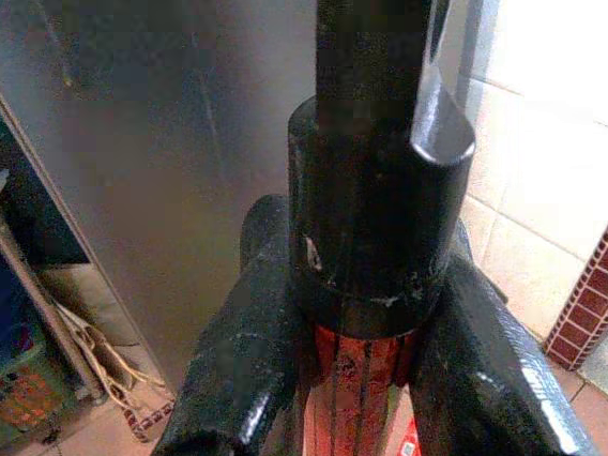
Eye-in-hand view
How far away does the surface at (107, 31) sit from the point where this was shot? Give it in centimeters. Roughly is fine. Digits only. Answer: 33
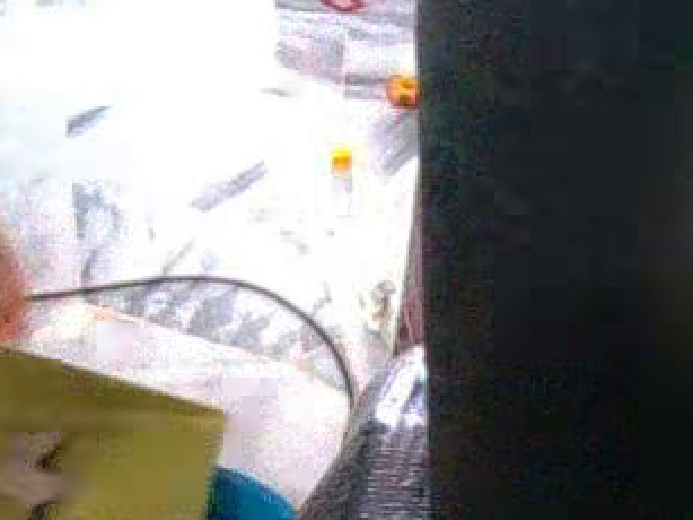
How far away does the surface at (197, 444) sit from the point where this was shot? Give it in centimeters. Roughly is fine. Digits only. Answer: 68
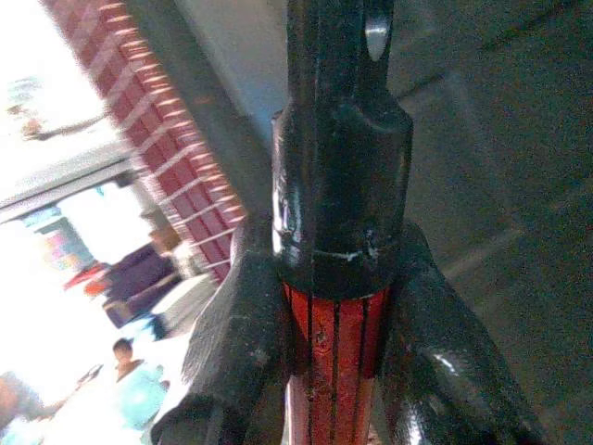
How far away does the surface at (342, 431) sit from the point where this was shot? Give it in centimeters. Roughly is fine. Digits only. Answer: 9
